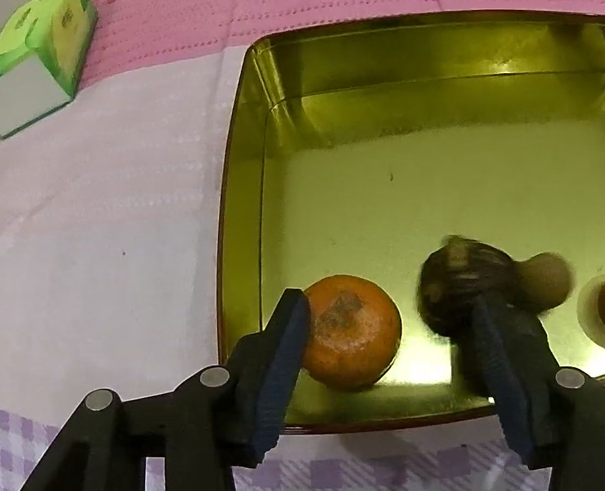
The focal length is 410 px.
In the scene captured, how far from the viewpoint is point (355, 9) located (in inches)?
9.89

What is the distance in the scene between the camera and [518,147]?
0.181 meters

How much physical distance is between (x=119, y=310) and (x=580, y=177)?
24.7 cm

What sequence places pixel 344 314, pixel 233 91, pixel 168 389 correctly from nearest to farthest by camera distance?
pixel 344 314, pixel 168 389, pixel 233 91

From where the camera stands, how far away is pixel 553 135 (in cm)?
17.9

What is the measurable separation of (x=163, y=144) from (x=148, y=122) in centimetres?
2.8

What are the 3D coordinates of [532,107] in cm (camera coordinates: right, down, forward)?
(12.5, -7.6, 18.8)

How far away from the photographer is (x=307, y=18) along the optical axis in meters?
0.257

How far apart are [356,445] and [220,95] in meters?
0.206

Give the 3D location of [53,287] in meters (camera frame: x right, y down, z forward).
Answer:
(-0.152, 0.030, 0.211)

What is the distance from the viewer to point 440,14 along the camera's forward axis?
16.7 cm

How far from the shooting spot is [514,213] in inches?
6.68

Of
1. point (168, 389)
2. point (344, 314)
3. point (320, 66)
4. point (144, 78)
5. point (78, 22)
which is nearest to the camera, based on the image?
point (344, 314)

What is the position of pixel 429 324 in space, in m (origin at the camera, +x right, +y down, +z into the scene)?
(0.051, 0.034, 0.161)

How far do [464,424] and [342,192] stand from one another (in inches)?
4.68

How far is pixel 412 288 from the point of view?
0.168m

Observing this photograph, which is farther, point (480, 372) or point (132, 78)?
point (132, 78)

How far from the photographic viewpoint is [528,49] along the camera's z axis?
17.8 centimetres

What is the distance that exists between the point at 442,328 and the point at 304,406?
0.065m

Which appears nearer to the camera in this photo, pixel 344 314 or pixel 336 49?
pixel 344 314

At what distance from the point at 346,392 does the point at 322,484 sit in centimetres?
4.1

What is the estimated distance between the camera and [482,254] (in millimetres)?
136

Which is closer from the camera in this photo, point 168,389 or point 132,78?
point 168,389
